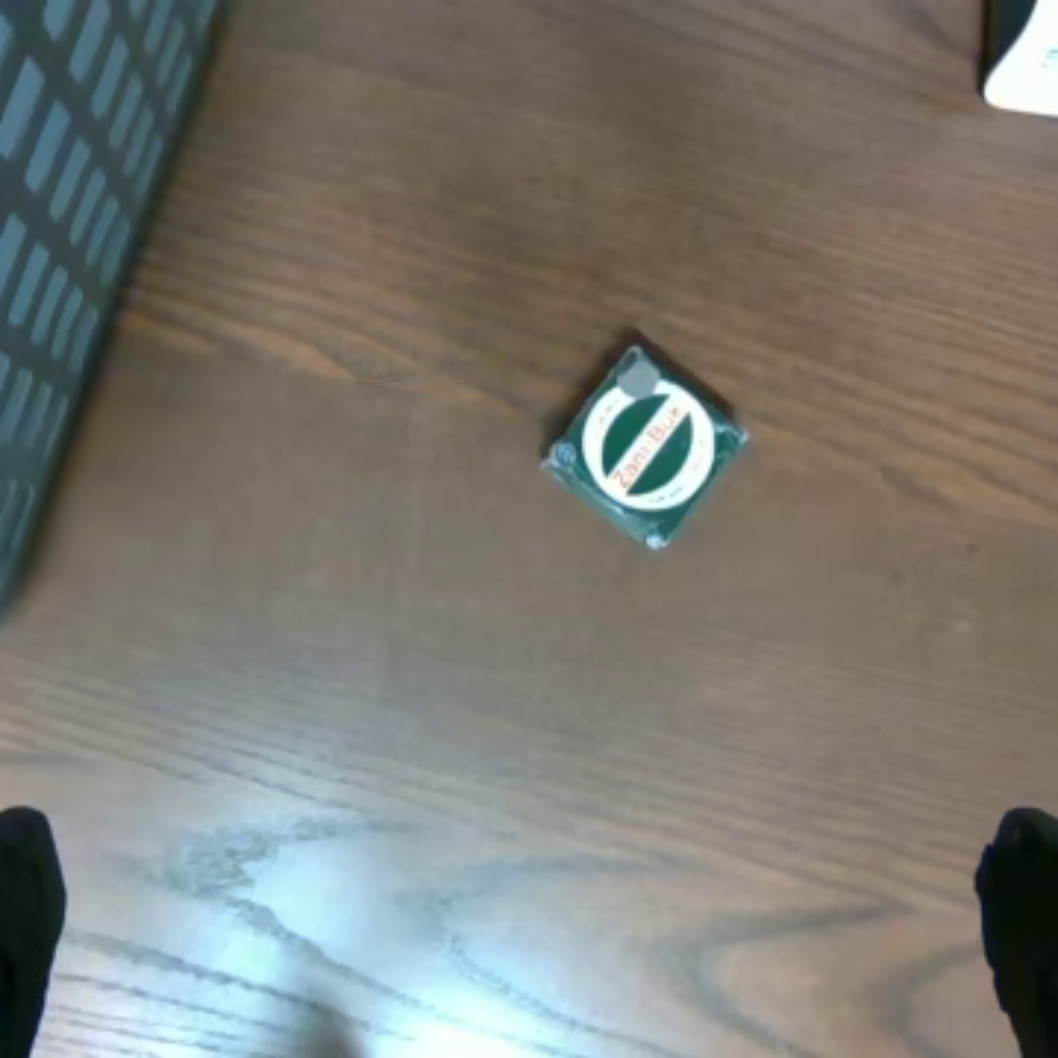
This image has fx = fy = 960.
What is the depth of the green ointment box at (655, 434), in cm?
41.3
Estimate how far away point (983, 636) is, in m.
0.44
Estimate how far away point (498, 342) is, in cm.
43.0
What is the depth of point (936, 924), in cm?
42.3
